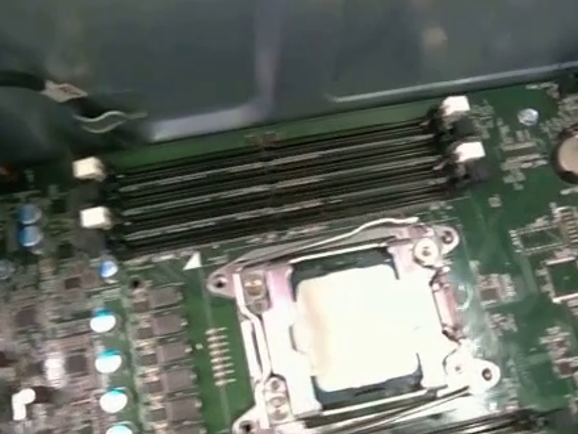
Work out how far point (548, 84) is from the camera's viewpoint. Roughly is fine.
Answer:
0.24 meters.
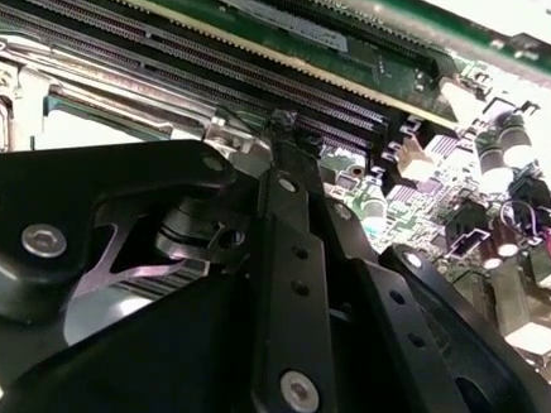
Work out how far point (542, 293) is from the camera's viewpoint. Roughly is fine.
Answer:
0.17 meters.
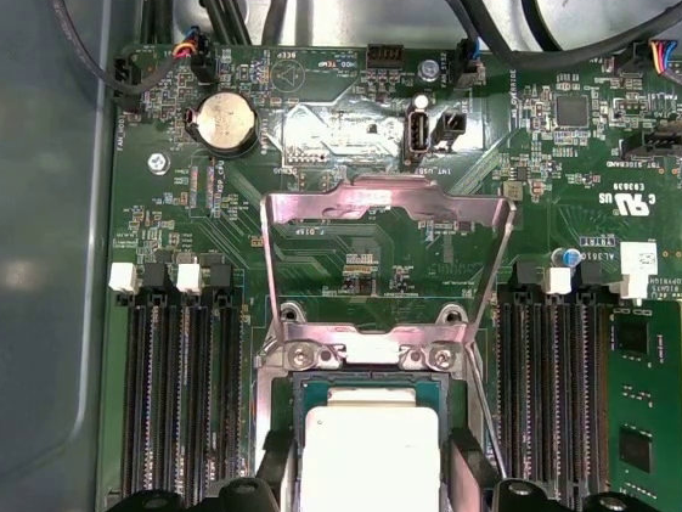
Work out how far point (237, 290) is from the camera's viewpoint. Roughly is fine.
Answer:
0.16 meters.
